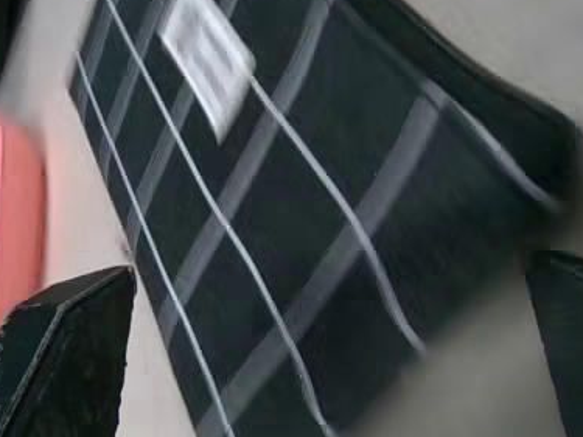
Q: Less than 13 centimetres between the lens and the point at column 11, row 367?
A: Yes
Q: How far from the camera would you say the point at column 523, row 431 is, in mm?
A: 95 millimetres
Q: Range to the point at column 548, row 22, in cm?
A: 9.6 centimetres
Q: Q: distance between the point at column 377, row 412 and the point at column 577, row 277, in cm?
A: 5.1 centimetres
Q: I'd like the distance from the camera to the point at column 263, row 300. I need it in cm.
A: 14.6 centimetres
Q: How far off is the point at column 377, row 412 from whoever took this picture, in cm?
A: 11.8 centimetres
